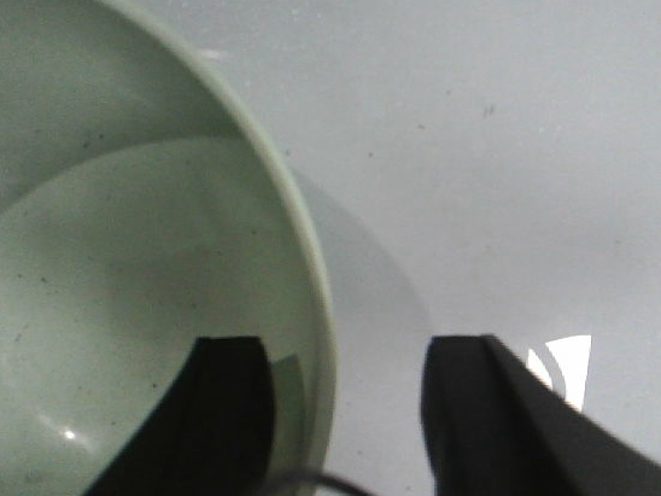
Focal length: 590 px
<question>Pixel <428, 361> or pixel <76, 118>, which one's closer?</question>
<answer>Pixel <428, 361> is the nearer one.</answer>
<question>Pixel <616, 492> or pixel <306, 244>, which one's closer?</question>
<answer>Pixel <616, 492> is the nearer one.</answer>
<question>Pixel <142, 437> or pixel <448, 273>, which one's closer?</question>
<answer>Pixel <142, 437> is the nearer one.</answer>
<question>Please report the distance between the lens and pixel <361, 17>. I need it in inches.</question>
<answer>About 5.7 inches from the camera.</answer>
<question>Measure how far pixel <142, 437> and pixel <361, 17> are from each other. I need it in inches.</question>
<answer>Estimated: 4.3 inches.</answer>
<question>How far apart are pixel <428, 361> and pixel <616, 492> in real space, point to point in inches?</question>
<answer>I get 1.6 inches.</answer>
